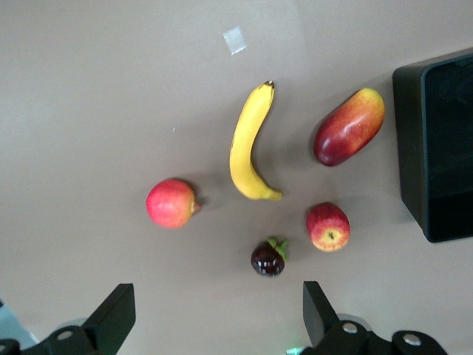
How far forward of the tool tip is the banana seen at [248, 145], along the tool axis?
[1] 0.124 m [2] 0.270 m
2
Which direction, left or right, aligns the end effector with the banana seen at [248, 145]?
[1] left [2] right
2
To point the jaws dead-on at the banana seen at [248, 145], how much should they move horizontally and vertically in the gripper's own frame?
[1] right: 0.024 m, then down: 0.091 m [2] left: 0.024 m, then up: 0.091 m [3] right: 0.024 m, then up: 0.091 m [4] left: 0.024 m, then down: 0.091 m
3
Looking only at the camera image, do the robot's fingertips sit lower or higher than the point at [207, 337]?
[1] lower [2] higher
2
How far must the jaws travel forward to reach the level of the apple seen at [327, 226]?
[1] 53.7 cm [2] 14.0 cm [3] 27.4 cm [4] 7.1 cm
3
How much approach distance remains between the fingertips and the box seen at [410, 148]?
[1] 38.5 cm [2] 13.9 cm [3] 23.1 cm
3
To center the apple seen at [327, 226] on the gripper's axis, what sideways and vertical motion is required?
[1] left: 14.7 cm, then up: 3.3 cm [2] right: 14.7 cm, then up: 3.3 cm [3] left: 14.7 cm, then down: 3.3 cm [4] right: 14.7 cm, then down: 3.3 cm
4
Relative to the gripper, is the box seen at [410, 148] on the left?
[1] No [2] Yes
1
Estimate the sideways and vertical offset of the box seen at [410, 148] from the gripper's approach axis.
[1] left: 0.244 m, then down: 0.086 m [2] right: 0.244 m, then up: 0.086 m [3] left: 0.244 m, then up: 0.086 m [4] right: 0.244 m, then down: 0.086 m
2
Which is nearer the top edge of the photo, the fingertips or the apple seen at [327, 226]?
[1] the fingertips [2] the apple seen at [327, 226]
2
